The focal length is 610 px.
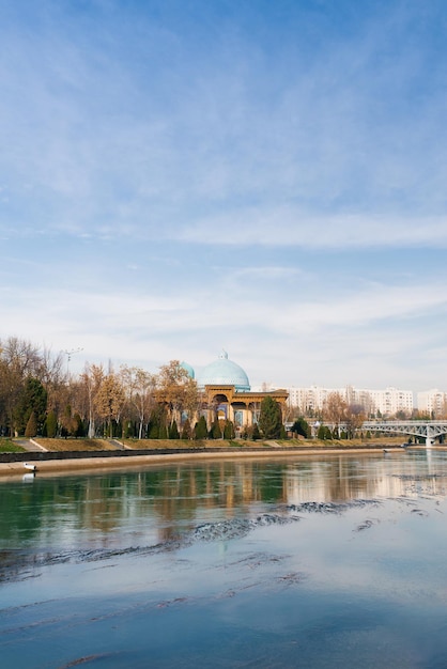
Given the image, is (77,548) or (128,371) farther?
(128,371)

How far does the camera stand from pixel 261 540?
19.2 m

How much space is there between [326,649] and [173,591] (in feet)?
13.9

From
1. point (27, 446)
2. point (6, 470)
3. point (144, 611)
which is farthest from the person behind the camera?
point (27, 446)

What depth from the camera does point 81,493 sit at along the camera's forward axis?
31.3 metres

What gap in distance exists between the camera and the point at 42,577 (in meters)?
14.5

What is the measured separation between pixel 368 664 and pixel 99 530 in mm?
12947

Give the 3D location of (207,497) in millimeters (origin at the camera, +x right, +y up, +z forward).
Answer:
(-767, -8070, 30344)

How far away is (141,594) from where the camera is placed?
1312 cm

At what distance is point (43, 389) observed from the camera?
56469 millimetres

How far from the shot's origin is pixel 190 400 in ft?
247

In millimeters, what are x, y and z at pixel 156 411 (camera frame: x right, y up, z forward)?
(-8011, -9293, 73500)

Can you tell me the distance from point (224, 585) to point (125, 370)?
5927cm

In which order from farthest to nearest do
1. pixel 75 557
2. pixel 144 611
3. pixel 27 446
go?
pixel 27 446, pixel 75 557, pixel 144 611

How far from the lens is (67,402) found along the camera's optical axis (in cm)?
7194

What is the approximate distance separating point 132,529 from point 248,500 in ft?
31.4

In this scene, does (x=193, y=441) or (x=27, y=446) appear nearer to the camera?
(x=27, y=446)

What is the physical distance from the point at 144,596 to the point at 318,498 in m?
18.9

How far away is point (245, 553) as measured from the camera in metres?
17.4

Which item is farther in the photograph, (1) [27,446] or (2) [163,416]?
(2) [163,416]

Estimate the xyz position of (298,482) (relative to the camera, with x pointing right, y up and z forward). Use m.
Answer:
(4.84, -9.52, 39.41)

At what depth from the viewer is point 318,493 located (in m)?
33.1

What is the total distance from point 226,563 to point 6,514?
1147 cm
